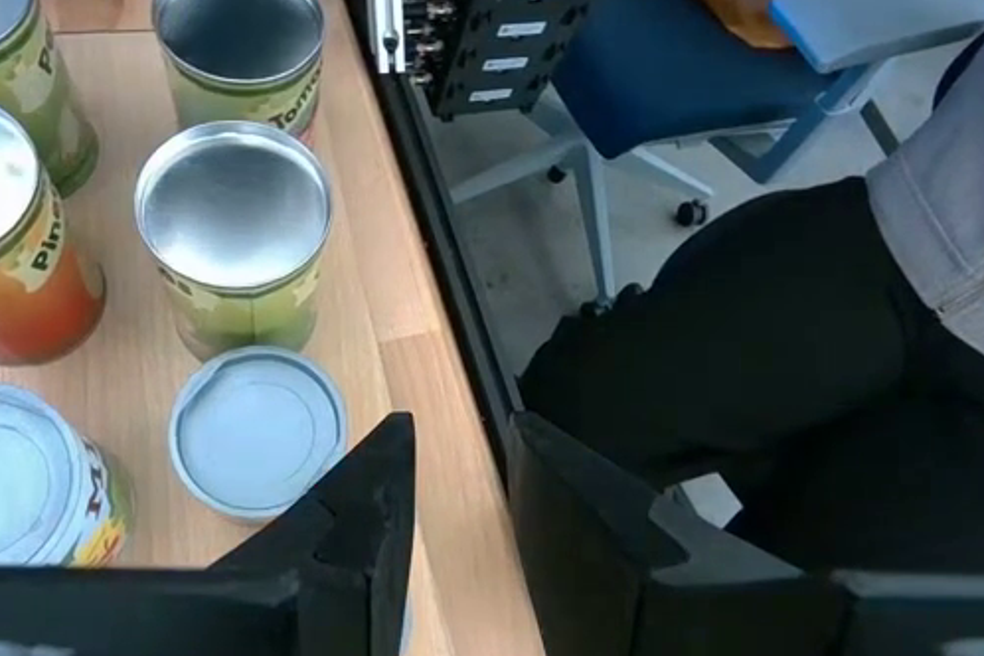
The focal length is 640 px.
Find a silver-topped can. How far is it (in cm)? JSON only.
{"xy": [232, 196], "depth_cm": 22.2}
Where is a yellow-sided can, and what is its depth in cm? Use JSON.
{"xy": [238, 10], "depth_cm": 25.3}
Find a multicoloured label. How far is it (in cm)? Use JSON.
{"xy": [12, 74], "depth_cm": 24.0}
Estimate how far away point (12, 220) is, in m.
0.209
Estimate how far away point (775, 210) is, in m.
0.656
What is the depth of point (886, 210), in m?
0.606
